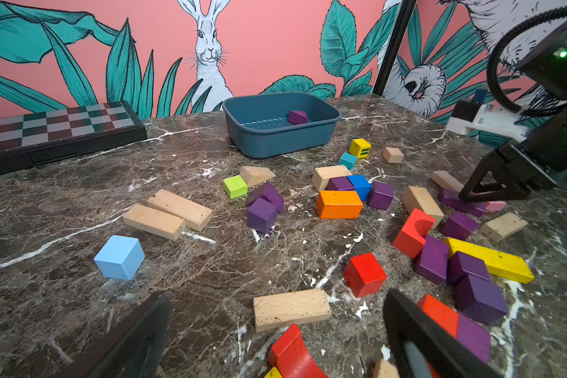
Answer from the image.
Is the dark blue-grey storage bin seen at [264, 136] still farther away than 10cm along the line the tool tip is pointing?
yes
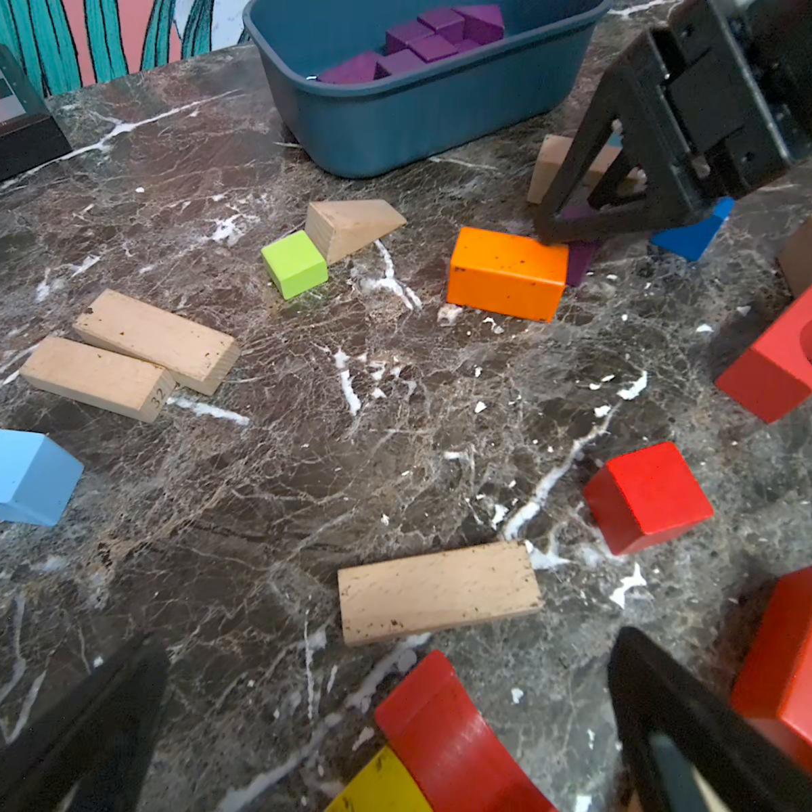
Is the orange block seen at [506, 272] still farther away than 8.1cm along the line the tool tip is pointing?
yes
